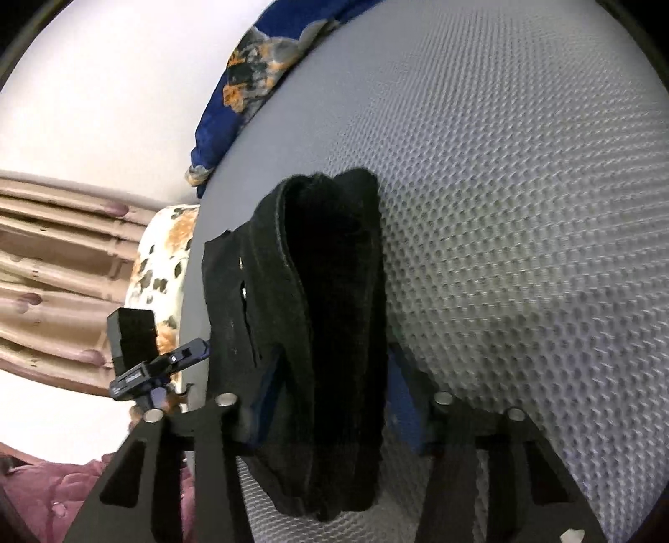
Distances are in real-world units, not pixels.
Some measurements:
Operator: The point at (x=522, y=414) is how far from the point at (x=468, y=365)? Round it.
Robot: ~3 cm
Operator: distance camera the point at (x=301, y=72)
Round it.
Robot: ~31 cm
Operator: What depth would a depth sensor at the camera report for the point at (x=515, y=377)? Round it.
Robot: ~8 cm
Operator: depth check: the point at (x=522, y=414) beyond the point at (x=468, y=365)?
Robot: no
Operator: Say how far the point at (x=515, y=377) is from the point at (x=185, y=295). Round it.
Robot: ~74 cm
